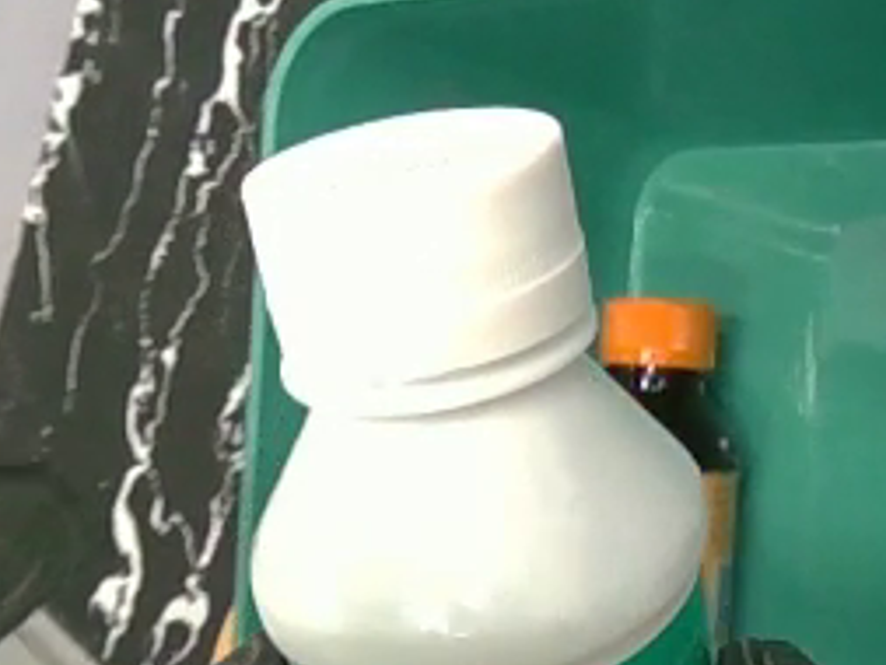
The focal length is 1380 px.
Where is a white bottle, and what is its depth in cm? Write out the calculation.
Location: (485, 526)
Edges: (262, 618), (695, 595)
Size in pixels = √((695 - 262)² + (618 - 595)²) = 434 px
True size ≈ 4.0 cm
Distance from the camera = focal length × true size / size in pixels = 1380 × 4.0 / 434 = 12.7 cm
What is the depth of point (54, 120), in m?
0.540
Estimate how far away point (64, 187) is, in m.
0.535
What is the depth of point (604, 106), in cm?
33.0
